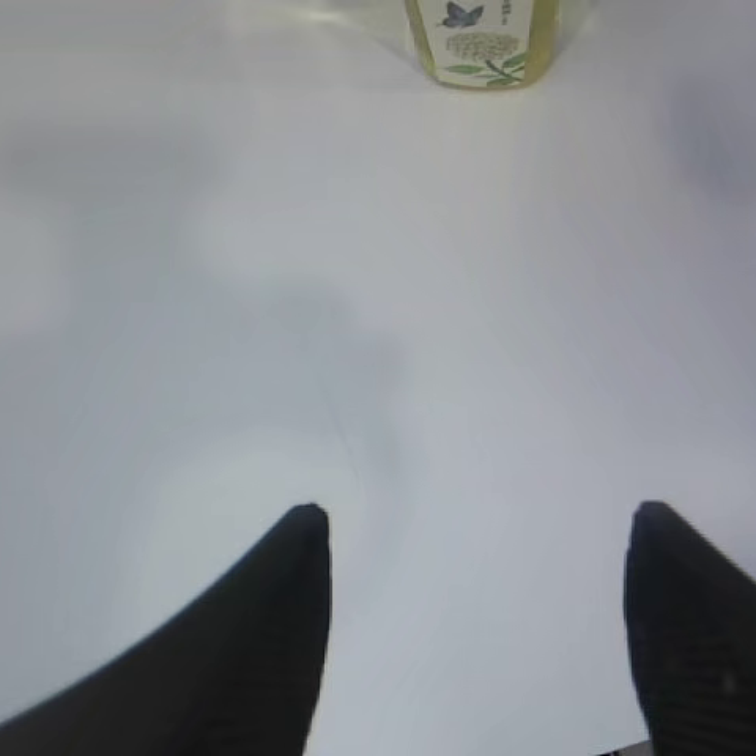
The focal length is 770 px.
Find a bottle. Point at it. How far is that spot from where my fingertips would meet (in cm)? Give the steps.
Where the fingertips would meet: at (476, 556), depth ≈ 12.0 cm
Bottle: at (473, 43), depth ≈ 30.2 cm
Ahead = object depth − fingertip depth = 30.2 − 12.0 = 18.2 cm
Right of the fingertips ≈ 0.2 cm
Down from the fingertips ≈ -15.2 cm
Total distance = √(ahead² + right² + down²) = √(18.2² + 0.2² + (-15.2)²) = 23.7 cm
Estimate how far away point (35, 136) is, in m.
0.363
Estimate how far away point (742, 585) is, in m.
0.093
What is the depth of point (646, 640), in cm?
10.7
